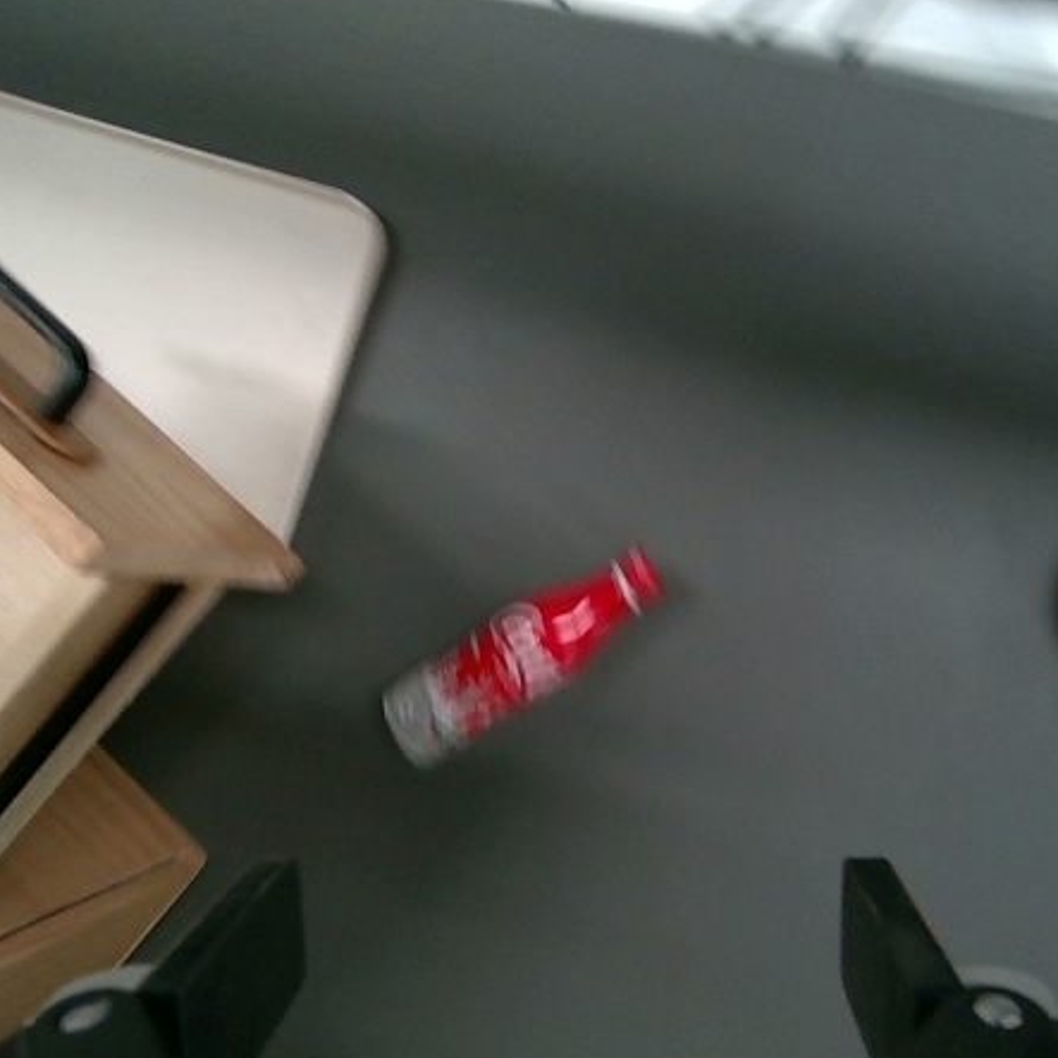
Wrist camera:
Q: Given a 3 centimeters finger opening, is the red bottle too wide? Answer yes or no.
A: yes
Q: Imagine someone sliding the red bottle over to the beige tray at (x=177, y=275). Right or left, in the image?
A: left
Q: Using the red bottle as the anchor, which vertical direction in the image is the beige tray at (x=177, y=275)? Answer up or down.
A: up
